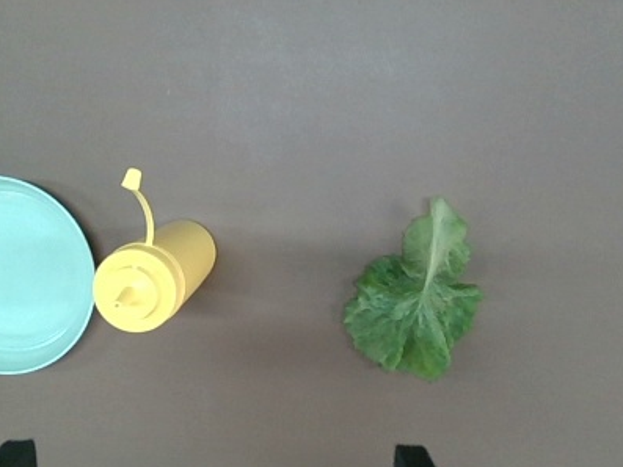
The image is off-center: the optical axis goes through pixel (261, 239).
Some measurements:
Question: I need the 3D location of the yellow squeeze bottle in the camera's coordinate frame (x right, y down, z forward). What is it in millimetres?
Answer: (-82, 30, 422)

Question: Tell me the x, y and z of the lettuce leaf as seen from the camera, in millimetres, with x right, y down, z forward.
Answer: (136, 66, 561)

